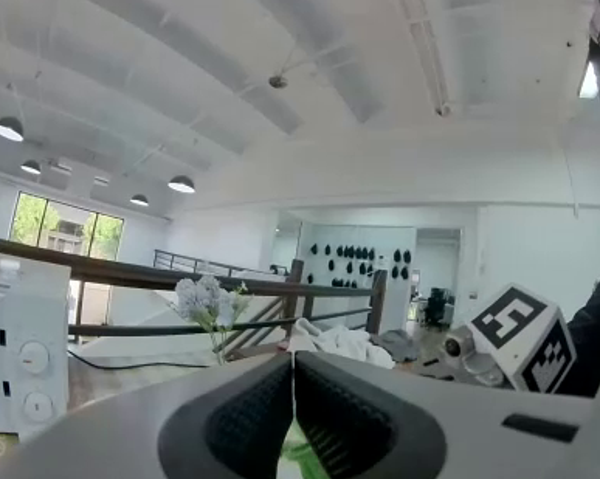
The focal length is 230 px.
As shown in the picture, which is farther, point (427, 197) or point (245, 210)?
point (245, 210)

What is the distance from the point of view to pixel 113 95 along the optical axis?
9.496ft

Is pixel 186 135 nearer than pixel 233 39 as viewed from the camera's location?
No

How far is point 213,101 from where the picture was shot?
3378 mm

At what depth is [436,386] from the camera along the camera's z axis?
6.8cm

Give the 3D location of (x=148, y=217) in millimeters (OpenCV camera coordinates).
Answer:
(-3786, -552, 5214)

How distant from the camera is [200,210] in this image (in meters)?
5.250

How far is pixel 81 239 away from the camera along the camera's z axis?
4.324 metres

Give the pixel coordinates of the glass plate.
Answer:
(303, 461)

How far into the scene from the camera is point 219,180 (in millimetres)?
5055

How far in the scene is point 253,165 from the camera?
178.32 inches

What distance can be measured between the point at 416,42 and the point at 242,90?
2.324 m

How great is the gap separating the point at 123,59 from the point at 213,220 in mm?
3553

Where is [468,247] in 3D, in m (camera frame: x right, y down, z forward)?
(2.964, 0.130, 3.629)

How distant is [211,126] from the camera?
398.4 centimetres

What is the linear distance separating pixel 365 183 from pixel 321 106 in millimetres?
1374

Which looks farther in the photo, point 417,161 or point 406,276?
point 406,276

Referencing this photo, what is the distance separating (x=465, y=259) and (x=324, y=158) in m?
2.988
